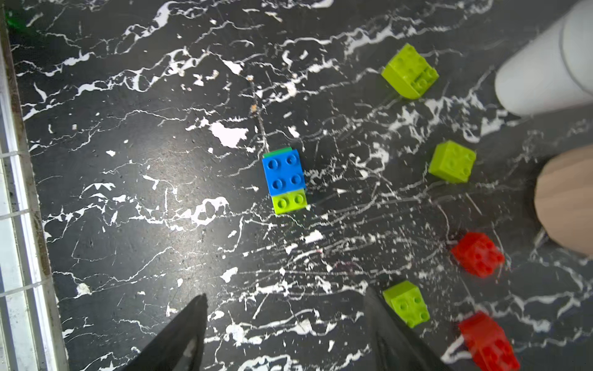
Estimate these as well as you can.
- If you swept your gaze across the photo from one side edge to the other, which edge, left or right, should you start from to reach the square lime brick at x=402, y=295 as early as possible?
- right
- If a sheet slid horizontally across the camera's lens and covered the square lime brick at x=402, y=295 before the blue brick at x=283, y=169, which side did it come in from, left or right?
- right
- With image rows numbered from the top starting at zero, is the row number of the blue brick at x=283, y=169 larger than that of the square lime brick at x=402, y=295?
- no
